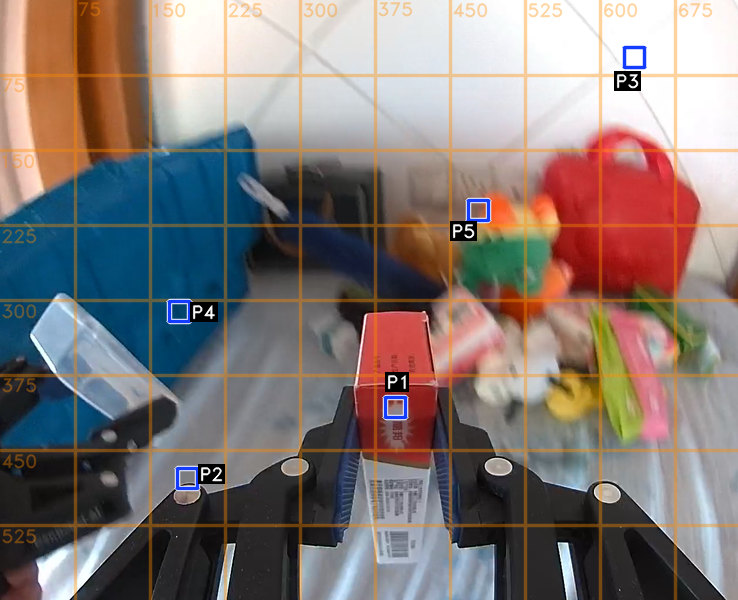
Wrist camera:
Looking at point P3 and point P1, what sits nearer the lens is point P1.
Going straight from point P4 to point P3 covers 0.878 meters.
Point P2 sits 0.336 meters from the camera.
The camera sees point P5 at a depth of 0.689 meters.
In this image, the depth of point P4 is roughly 0.411 meters.
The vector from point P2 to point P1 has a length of 0.360 meters.
